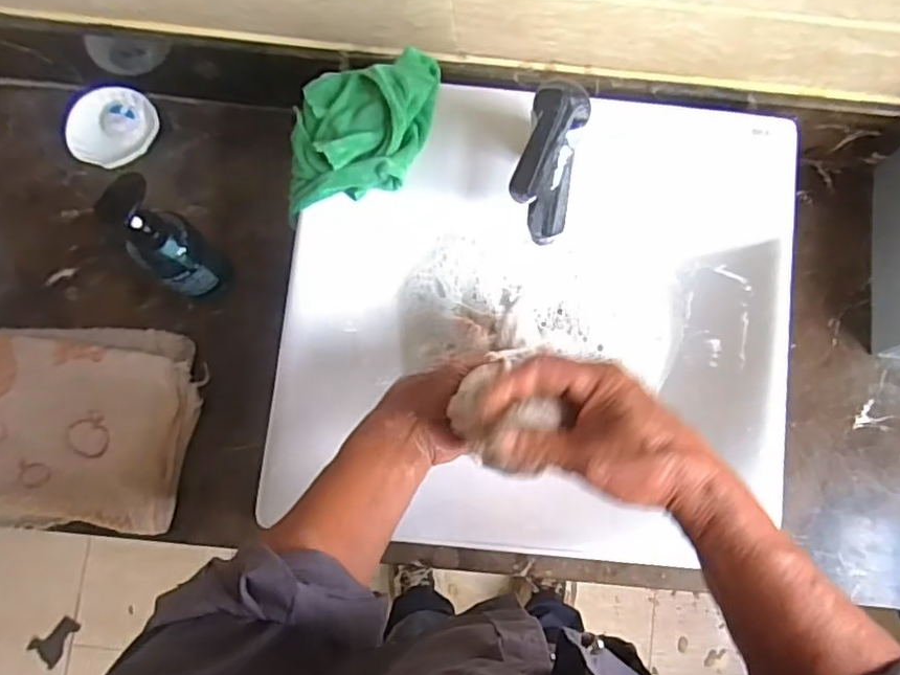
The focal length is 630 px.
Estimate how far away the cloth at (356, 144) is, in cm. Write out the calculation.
Edges: (431, 57), (291, 216)
Real size ~ 20.4 cm
Size in pixels = sqrt((431 - 291)**2 + (216 - 57)**2) = 212 px
Distance = focal length * real size / size in pixels = 630 * 20.4 / 212 = 60.6 cm
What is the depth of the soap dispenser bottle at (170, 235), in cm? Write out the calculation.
Edges: (106, 187), (214, 292)
Real size ~ 16.2 cm
Size in pixels = sqrt((214 - 106)**2 + (292 - 187)**2) = 151 px
Distance = focal length * real size / size in pixels = 630 * 16.2 / 151 = 67.6 cm
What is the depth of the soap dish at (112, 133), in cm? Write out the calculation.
Edges: (63, 128), (160, 128)
Real size ~ 11.9 cm
Size in pixels = 160 - 63 = 97 px
Distance = focal length * real size / size in pixels = 630 * 11.9 / 97 = 77.3 cm
